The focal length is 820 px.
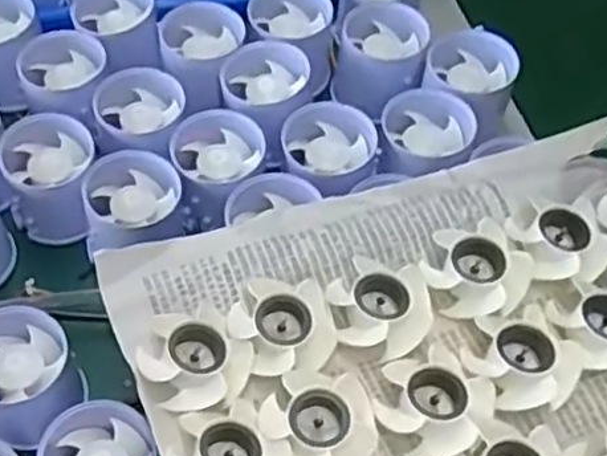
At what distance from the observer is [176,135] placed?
45.9cm

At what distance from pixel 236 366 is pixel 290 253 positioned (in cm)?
6.5

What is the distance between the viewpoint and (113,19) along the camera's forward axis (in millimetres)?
521

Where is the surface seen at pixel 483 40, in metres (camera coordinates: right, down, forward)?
(0.103, -0.107, 0.501)

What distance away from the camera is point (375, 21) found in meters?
0.524

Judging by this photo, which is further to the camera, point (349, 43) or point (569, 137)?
point (349, 43)

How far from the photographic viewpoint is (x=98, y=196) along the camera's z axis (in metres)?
0.436

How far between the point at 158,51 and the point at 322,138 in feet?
0.394

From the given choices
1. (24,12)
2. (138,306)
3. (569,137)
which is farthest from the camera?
(24,12)

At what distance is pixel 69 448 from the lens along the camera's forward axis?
1.164 ft

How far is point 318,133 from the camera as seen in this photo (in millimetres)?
470

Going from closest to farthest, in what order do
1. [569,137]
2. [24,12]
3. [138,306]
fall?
[138,306] < [569,137] < [24,12]

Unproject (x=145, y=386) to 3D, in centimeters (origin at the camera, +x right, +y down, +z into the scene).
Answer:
(-6.3, 6.3, 31.3)

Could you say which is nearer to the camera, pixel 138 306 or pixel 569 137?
pixel 138 306

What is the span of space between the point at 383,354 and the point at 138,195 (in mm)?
177

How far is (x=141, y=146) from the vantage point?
45.0cm

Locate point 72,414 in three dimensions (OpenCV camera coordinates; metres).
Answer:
(-0.103, 0.083, 0.352)

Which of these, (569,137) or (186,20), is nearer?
(569,137)

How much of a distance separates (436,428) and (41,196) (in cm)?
25.4

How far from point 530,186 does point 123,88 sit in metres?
0.236

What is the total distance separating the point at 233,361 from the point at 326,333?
4.1 cm

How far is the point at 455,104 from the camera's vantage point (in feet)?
1.564

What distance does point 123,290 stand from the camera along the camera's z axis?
34.3 centimetres
